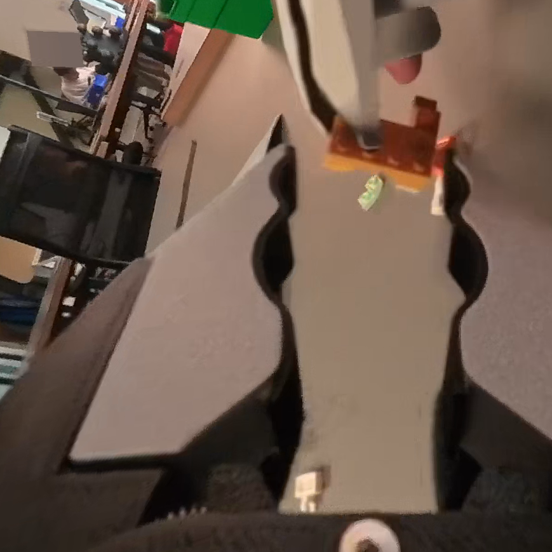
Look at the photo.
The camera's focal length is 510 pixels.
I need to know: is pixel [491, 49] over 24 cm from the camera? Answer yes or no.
No.

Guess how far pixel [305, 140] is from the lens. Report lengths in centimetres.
34.7 cm.

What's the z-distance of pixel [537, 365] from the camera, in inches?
2.8 in.

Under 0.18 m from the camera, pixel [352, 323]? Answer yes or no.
No.

